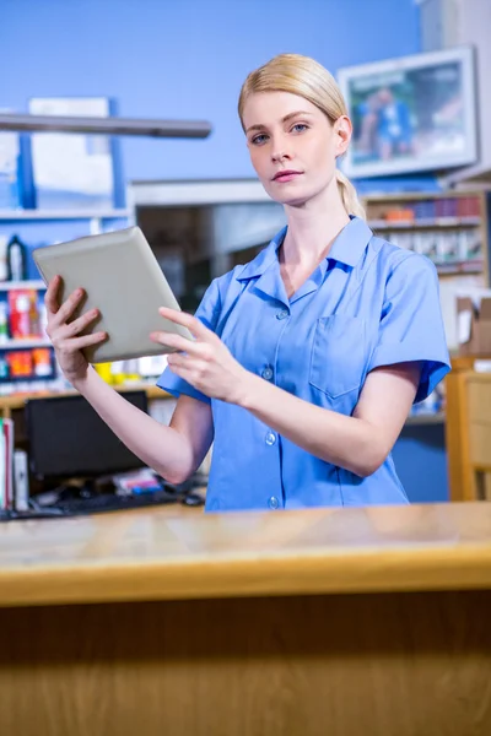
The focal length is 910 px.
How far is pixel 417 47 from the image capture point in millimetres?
6816

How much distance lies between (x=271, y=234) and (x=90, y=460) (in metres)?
3.58

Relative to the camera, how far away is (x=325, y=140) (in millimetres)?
1336

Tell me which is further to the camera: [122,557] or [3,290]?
[3,290]

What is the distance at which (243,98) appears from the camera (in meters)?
1.36

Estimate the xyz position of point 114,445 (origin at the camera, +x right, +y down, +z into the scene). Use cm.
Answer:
(-48, 29, 338)

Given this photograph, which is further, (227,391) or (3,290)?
(3,290)

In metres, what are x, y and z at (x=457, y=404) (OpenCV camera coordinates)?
(0.94, 0.16, 4.06)

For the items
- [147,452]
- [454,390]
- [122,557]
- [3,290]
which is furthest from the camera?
[3,290]

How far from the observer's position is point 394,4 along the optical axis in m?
6.75

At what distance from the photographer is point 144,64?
6418mm

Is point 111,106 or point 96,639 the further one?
point 111,106

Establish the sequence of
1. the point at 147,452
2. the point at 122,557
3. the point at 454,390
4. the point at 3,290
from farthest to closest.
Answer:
the point at 3,290
the point at 454,390
the point at 147,452
the point at 122,557

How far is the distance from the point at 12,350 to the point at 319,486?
497 cm

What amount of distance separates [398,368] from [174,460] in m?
0.39

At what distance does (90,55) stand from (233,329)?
5.47m

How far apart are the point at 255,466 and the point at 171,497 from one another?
1887mm

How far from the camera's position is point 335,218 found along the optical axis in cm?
141

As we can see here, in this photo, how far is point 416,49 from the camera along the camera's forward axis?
6.82m

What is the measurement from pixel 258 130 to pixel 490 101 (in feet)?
16.5

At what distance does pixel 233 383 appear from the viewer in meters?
1.08

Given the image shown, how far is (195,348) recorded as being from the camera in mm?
1065

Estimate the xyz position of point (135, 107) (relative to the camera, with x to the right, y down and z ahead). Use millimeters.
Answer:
(-769, -1825, 6391)
